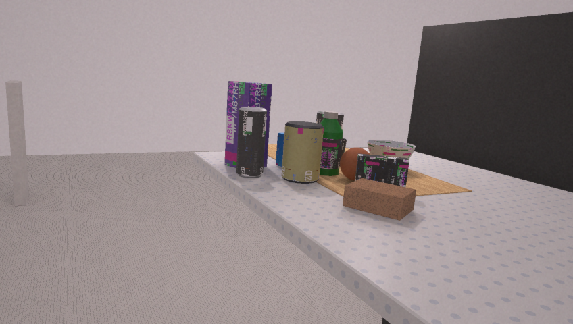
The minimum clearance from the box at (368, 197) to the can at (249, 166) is 19.9 centimetres.
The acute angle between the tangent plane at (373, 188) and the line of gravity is 88°.
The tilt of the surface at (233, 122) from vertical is 0°.
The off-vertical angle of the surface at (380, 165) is 0°.
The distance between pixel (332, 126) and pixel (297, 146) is 11.6 centimetres.
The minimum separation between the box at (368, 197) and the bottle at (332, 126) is 14.4 centimetres.
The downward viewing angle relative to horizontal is 12°.
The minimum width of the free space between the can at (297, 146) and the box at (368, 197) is 10.2 centimetres.
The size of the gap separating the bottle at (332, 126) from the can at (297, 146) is 2.4 centimetres.
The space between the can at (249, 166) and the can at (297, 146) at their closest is 3.7 centimetres.
